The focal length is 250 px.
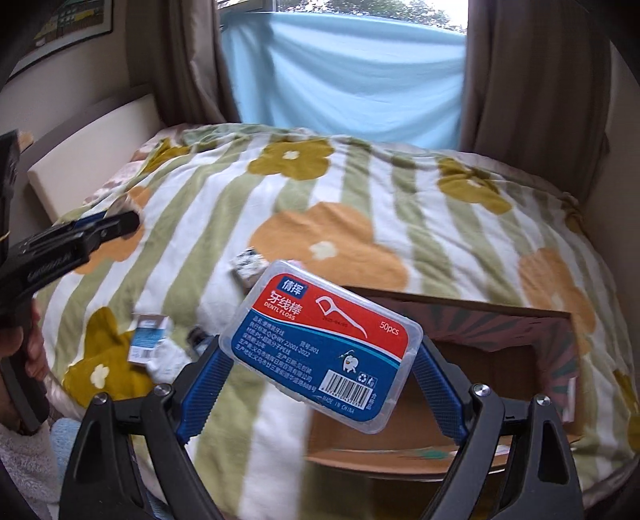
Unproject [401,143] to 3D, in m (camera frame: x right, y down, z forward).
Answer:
(0.321, -0.508, 0.832)

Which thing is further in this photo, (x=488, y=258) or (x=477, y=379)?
(x=488, y=258)

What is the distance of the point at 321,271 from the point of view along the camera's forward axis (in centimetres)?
39.0

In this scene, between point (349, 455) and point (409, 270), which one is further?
point (409, 270)

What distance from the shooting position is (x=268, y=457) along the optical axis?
0.739 ft

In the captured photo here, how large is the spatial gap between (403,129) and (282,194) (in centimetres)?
77.9

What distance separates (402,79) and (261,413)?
1.193 metres

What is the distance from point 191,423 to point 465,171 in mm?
851

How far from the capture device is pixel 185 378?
0.074 meters

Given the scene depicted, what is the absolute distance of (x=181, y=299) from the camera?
1.191 feet

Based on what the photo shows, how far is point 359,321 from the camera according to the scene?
97 mm

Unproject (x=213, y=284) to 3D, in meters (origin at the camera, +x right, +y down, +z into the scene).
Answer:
(-0.178, 0.018, 0.386)

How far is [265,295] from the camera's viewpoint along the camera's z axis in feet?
0.338

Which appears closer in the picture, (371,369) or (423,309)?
(371,369)

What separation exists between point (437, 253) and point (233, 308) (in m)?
0.364

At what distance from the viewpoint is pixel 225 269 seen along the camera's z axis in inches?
16.11

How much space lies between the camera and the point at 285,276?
0.108m
